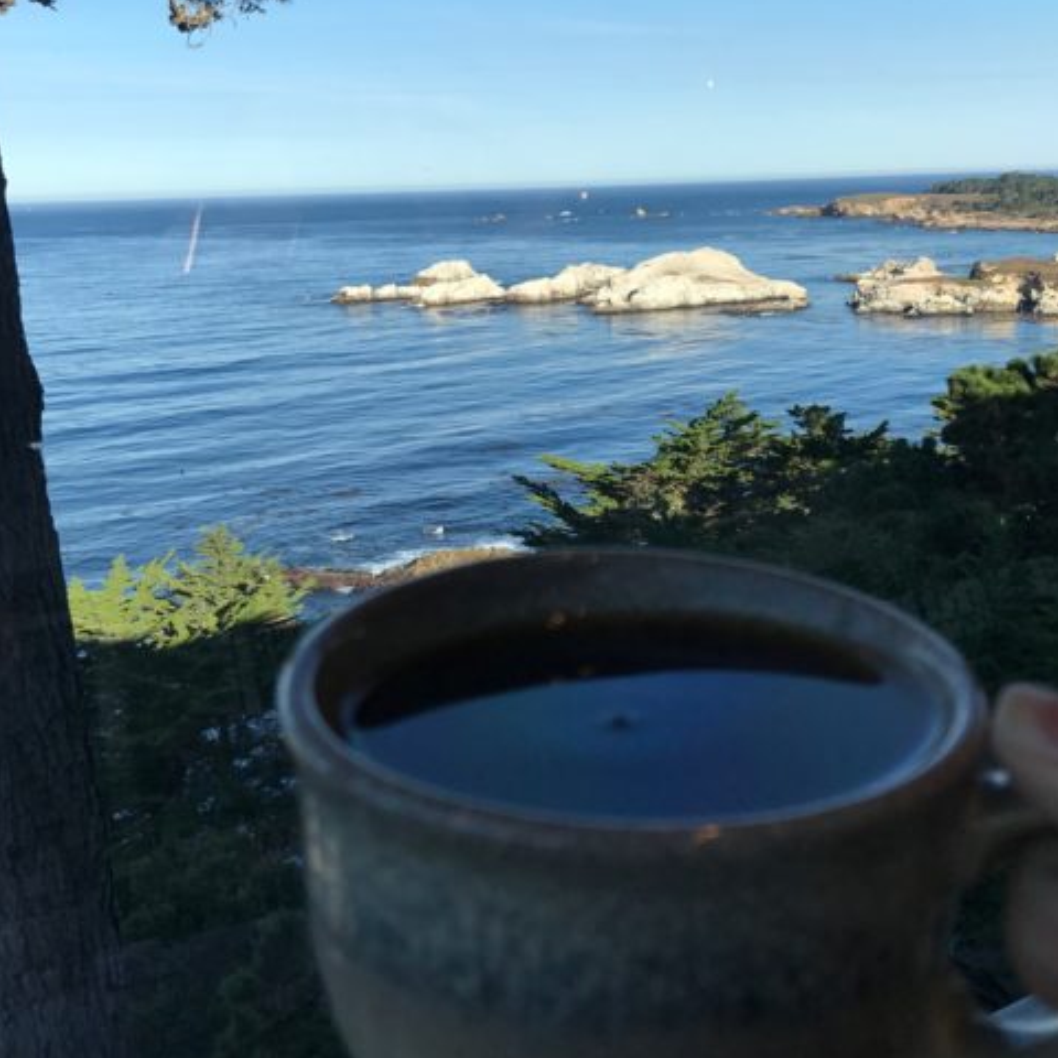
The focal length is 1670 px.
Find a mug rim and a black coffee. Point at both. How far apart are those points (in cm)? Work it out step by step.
Mug rim: pixel (640, 832), depth ~ 22.0 cm
Black coffee: pixel (642, 724), depth ~ 25.1 cm
Difference across the image ~ 0.7 cm
Depth difference = 25.1 - 22.0 = 3.1 cm
Distance = sqrt(difference across the image**2 + depth difference**2) = sqrt(0.7**2 + 3.1**2) = 3.2 cm
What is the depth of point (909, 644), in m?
0.250
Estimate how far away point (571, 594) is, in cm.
26.6
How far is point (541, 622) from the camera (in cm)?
26.5
